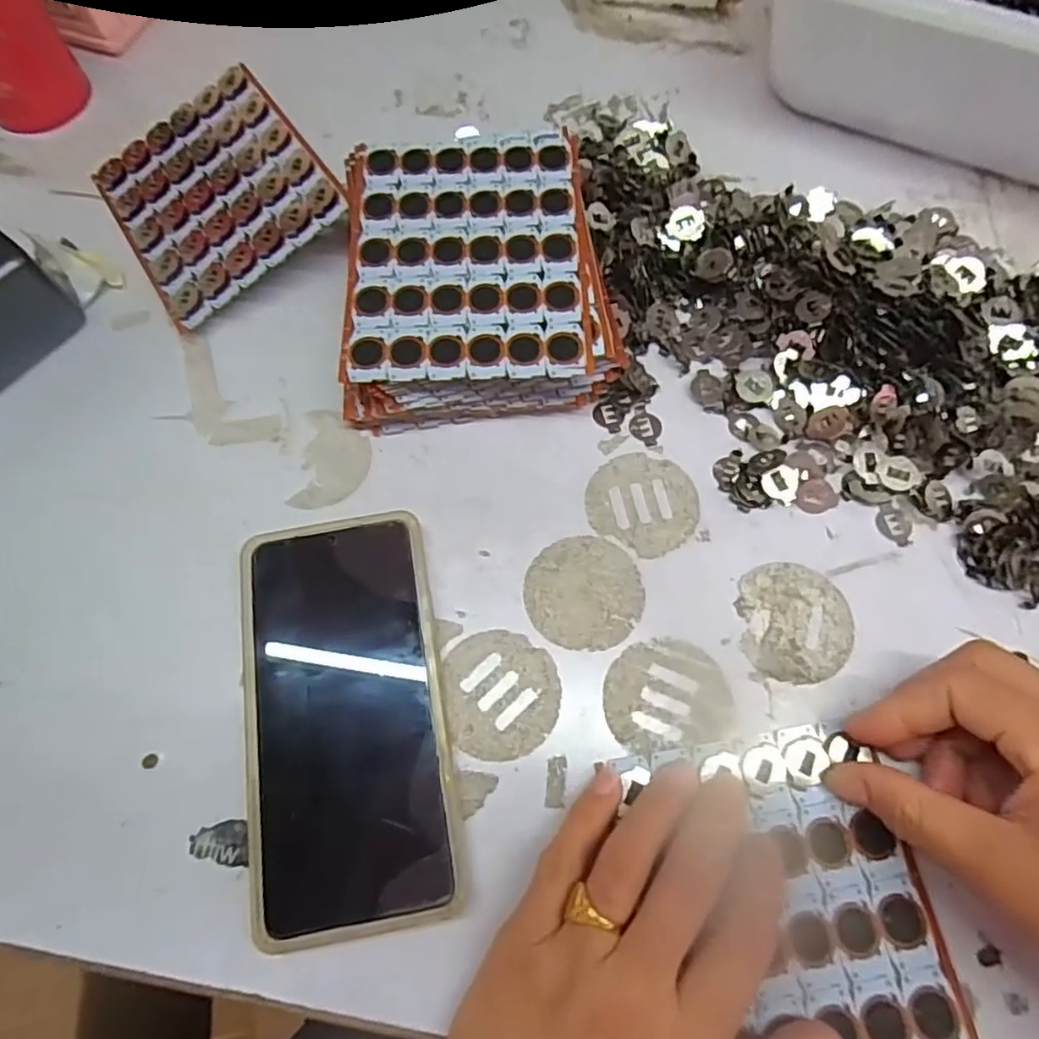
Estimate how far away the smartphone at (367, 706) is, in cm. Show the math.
Edge pixels: (312, 524), (367, 934)
True span parallel to the image plane ~ 17.6 cm
Apparent span = sqrt((367 - 312)**2 + (934 - 524)**2) = 414 px
Focal length ~ 640 px
Depth = focal length * true span / apparent span = 640 * 17.6 / 414 = 27.2 cm
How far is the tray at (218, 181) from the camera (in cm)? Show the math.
Edge pixels: (138, 261), (302, 135)
True span parallel to the image plane ~ 11.9 cm
Apparent span = sqrt((302 - 138)**2 + (261 - 135)**2) = 207 px
Depth = focal length * true span / apparent span = 640 * 11.9 / 207 = 36.8 cm
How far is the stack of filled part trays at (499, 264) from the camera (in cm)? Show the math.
Edge pixels: (476, 136), (476, 418)
True span parallel to the image plane ~ 14.9 cm
Apparent span = 418 - 136 = 282 px
Depth = focal length * true span / apparent span = 640 * 14.9 / 282 = 33.8 cm
